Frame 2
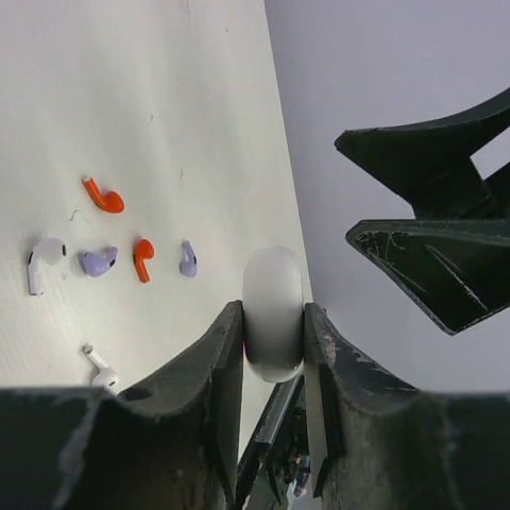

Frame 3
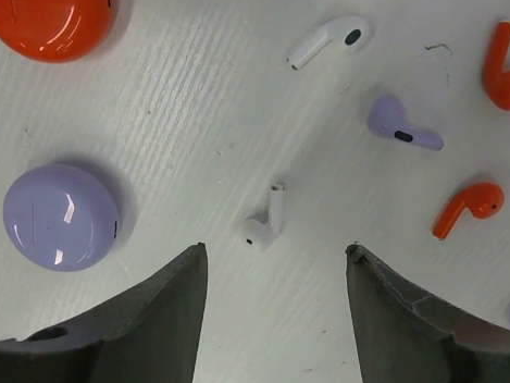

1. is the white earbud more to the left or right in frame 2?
Left
